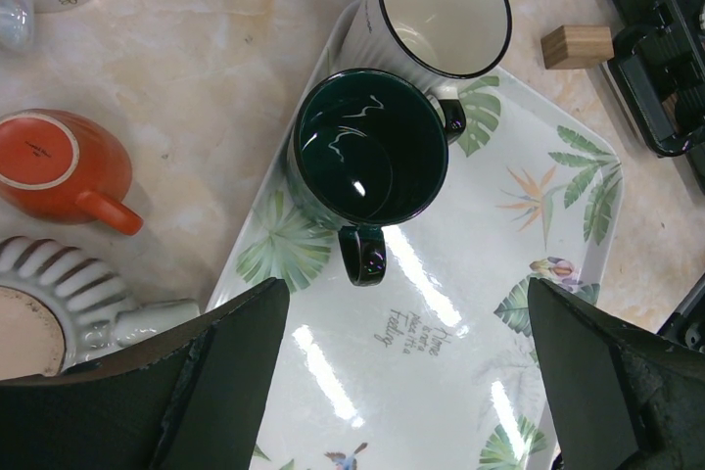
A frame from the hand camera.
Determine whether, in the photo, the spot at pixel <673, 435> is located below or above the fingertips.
In the photo, the spot at pixel <673, 435> is below the fingertips.
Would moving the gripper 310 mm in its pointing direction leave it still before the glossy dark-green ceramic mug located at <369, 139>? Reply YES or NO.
NO
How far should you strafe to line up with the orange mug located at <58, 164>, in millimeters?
173 mm to the left, roughly.
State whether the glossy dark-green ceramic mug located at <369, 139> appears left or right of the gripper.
I'm going with left.
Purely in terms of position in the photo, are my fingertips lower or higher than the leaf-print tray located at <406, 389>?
The fingertips are higher in the photo.
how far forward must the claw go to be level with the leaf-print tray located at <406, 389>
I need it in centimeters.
Close to 3.8 cm.
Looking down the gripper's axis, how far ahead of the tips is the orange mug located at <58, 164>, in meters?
About 0.079 m.
